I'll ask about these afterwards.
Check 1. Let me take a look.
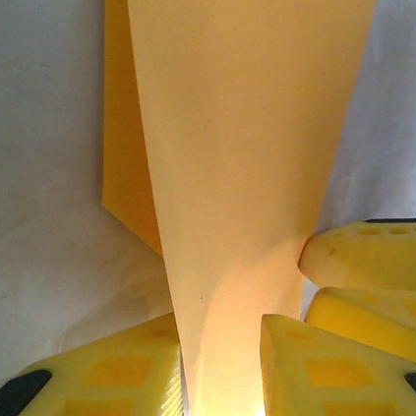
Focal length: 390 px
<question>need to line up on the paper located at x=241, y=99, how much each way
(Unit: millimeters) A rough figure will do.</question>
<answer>Right 3 millimeters, up 49 millimeters</answer>
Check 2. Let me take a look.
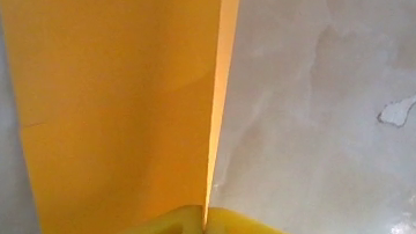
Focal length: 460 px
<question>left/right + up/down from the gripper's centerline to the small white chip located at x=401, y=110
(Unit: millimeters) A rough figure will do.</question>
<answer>Right 56 millimeters, up 4 millimeters</answer>
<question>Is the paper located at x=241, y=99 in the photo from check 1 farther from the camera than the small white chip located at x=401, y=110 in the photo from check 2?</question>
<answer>No</answer>
